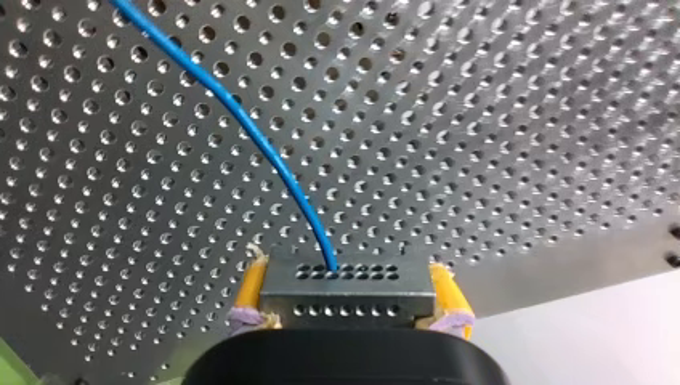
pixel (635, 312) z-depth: 16.8 in
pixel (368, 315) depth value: 4.5 in
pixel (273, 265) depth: 4.8 in
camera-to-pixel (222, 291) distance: 14.5 in
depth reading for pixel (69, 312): 14.5 in
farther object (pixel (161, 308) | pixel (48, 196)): pixel (161, 308)
